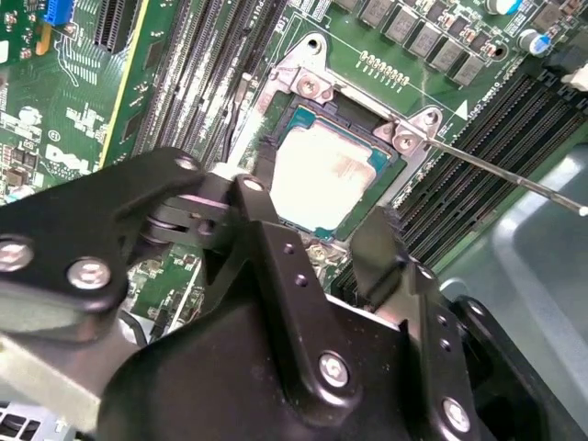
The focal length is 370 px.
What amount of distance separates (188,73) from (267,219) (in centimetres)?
7.8

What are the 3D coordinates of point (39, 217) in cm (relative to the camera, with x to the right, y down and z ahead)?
(-4.6, 0.0, 6.5)

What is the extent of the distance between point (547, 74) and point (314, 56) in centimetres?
8.2

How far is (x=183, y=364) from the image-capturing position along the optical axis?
0.186 feet

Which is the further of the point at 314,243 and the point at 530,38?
the point at 314,243

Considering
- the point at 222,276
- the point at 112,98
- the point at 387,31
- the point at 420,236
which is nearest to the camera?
the point at 222,276

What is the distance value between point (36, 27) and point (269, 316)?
0.420 feet

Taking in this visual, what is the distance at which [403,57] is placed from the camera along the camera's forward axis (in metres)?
0.137

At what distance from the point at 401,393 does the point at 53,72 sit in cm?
16.7

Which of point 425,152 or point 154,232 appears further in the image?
point 425,152

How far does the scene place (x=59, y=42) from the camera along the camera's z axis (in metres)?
0.138

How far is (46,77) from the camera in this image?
0.146 metres

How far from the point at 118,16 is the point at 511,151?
160 mm

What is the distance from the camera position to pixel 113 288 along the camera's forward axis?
61 mm

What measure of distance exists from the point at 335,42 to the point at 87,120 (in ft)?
0.358

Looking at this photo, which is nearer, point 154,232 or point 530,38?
point 154,232

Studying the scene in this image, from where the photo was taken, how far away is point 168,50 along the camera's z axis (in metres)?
0.136

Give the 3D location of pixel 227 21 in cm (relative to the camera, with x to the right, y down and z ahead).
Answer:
(-2.3, -7.1, 13.1)

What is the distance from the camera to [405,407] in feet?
0.231

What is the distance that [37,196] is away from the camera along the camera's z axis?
0.069m

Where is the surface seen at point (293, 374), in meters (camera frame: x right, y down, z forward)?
(0.000, 0.026, 0.060)

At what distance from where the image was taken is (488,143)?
0.153m

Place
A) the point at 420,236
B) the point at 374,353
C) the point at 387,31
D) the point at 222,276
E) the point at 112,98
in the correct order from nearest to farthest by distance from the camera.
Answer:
the point at 374,353
the point at 222,276
the point at 387,31
the point at 112,98
the point at 420,236
